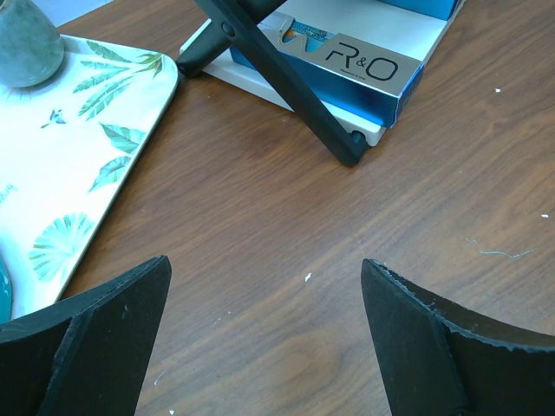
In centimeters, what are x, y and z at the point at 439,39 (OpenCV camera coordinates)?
(16.8, -18.4, 36.0)

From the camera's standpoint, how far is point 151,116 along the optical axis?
373mm

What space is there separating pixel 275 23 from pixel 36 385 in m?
0.34

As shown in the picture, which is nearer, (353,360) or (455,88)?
(353,360)

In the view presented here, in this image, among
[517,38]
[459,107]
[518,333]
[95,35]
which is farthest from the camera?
[95,35]

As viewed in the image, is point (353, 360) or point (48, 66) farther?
point (48, 66)

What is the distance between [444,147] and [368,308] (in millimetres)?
249

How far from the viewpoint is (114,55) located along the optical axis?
0.41 metres

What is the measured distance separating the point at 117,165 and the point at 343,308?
26.8 centimetres

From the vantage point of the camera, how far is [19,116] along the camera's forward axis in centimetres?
39.2

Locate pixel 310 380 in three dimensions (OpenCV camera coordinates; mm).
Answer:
(22, 131, 261)

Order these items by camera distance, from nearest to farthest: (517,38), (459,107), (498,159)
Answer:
(498,159) < (459,107) < (517,38)

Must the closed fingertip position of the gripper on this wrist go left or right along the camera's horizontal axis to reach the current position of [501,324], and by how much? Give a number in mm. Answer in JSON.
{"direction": "right", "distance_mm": 59}

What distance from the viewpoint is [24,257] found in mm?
318

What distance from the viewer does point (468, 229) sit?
0.29m

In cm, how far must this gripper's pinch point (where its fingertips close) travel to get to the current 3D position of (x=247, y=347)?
15.5

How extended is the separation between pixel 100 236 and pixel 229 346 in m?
0.17

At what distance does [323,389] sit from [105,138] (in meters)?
0.33

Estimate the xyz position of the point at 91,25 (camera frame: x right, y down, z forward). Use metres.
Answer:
(-0.260, -0.252, 0.454)

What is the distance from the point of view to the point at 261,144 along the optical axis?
1.149ft

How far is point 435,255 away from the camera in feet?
0.94

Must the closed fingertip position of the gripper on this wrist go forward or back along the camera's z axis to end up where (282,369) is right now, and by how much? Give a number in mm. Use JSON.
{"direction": "forward", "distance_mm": 117}

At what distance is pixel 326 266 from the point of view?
0.29m

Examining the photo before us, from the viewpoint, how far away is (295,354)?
0.27 metres

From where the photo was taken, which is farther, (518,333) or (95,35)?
(95,35)

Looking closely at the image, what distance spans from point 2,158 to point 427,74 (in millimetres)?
477

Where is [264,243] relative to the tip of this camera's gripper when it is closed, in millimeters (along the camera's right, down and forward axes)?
(-9, 6, 160)
